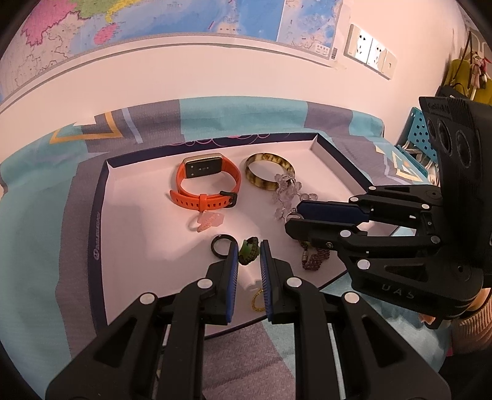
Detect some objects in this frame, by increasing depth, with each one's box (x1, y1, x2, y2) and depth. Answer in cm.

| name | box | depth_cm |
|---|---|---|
| white rectangular tray | [101, 134, 365, 335] | 14.2 |
| orange smart watch | [170, 153, 241, 212] | 19.2 |

